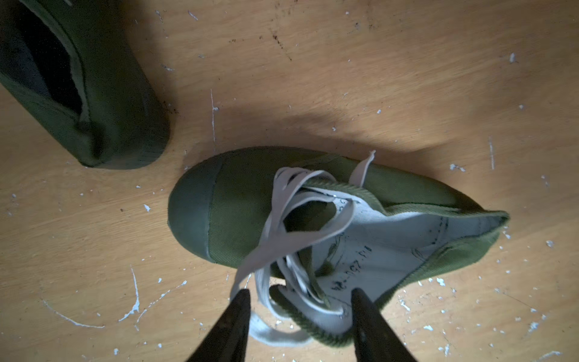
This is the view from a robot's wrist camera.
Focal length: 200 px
left or right from the jaws to the shoe seen at (x=326, y=200): right
the shoe seen at (x=326, y=200) height off gripper centerline, wrist view (millimetres; use signs: + is up): 18
the shoe seen at (x=326, y=200) forward distance from tips along the gripper's axis (millimetres): 52
